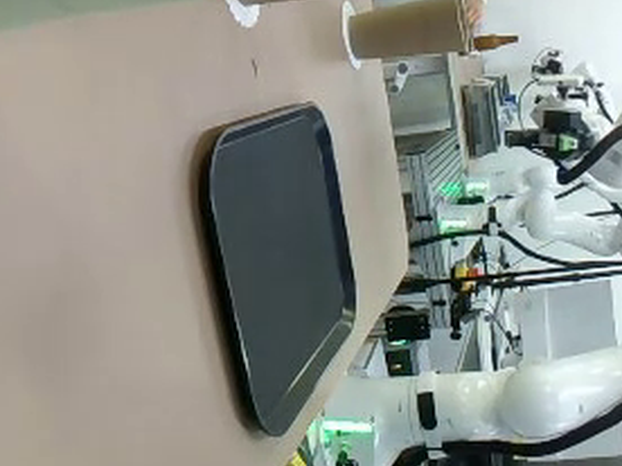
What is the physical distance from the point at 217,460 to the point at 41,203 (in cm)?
25.8

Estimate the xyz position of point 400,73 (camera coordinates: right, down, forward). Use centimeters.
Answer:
(29.8, -54.5, 272.9)

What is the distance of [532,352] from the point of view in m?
2.778

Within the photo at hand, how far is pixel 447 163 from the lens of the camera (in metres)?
2.919

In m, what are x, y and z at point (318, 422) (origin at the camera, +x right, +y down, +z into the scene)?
(0.010, 0.285, 1.211)

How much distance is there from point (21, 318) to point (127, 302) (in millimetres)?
107

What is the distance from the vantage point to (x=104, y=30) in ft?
1.674

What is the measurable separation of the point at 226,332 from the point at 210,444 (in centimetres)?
9.4

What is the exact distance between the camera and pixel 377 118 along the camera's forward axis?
121.3 cm

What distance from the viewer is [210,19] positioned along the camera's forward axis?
66.9cm

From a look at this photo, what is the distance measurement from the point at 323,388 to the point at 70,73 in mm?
479

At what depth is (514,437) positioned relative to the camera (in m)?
1.147

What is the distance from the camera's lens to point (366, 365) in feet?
8.311

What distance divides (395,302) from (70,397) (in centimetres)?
249.8

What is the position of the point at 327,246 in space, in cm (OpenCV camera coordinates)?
(1.8, 1.5, 90.6)

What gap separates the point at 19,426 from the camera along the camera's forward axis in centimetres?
39.0

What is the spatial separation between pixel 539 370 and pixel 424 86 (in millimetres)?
1910

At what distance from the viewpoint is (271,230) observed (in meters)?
0.743
